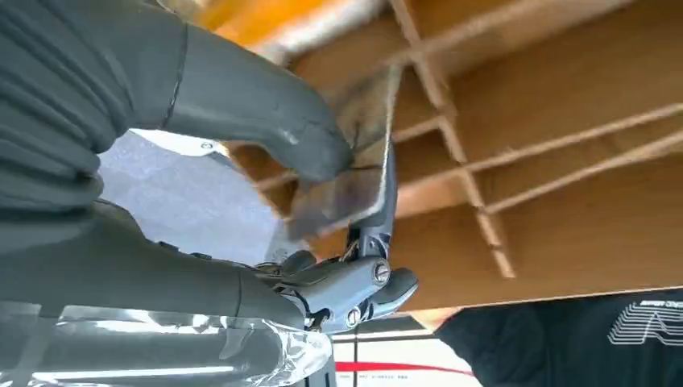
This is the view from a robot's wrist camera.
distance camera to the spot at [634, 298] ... 63.0 centimetres
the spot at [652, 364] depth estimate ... 58.2 centimetres
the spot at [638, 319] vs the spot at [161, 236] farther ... The spot at [161, 236]
